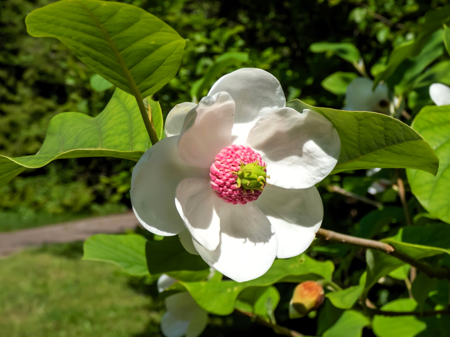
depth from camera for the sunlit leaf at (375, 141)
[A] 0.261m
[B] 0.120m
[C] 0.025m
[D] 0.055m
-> A
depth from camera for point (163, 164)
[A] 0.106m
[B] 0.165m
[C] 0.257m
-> C
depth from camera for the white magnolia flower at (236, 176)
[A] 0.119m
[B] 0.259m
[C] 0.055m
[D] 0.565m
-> B
